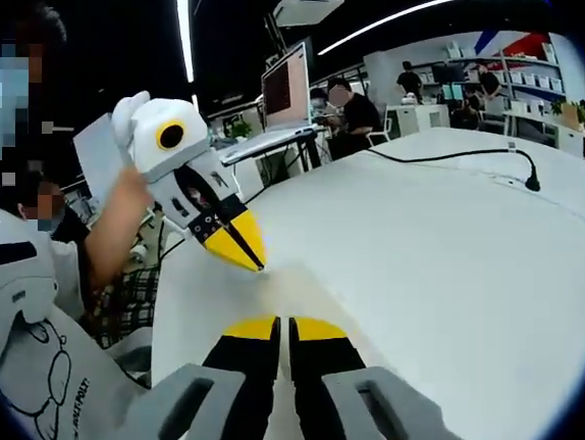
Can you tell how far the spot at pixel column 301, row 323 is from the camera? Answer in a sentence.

The z-distance from the camera to the spot at pixel column 301, row 323 is 4.0 inches.

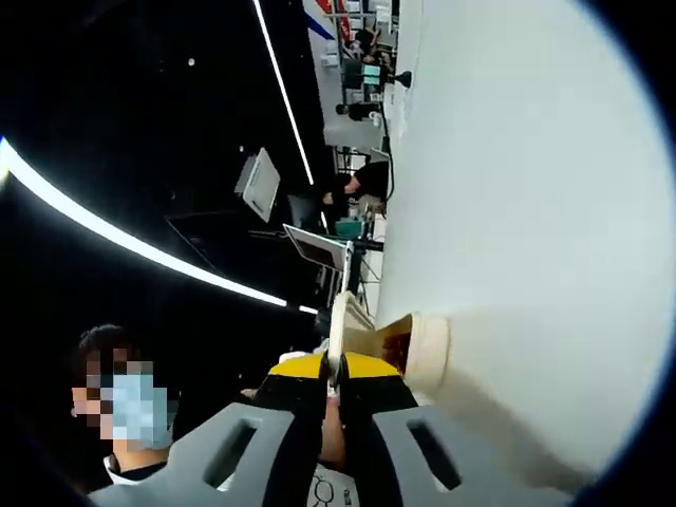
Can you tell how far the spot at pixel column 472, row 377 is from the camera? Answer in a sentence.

The z-distance from the camera to the spot at pixel column 472, row 377 is 3.8 inches.

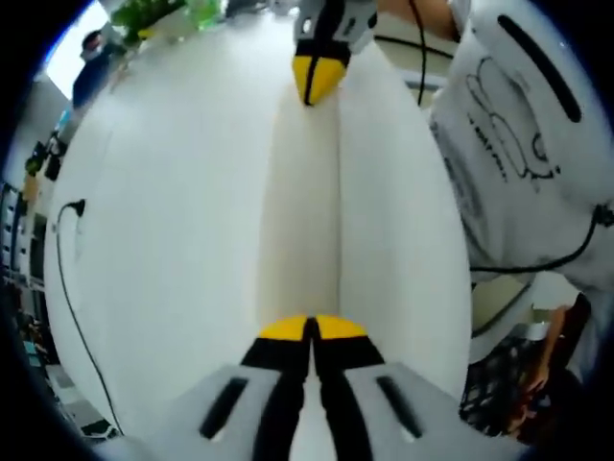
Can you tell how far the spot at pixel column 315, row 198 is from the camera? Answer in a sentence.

The z-distance from the camera to the spot at pixel column 315, row 198 is 6.7 inches.

